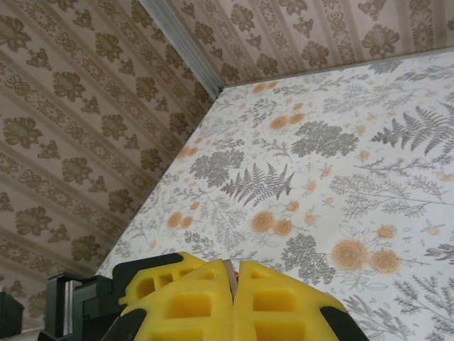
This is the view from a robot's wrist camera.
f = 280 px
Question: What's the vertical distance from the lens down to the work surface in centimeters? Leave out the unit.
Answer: 35.9

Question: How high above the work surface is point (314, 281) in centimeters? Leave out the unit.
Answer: 0.0

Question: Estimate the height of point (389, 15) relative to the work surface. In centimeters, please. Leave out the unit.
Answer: 6.9

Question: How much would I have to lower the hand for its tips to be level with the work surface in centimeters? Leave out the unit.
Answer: 28.1

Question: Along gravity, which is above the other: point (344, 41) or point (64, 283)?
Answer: point (64, 283)

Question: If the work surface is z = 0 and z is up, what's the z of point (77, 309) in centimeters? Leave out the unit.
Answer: 27.0

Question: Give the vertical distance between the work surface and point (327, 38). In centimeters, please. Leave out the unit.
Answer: 5.4

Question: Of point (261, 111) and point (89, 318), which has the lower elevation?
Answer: point (261, 111)

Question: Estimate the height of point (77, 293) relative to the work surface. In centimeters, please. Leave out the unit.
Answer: 27.2

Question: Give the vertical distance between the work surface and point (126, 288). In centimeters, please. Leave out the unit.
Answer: 26.0

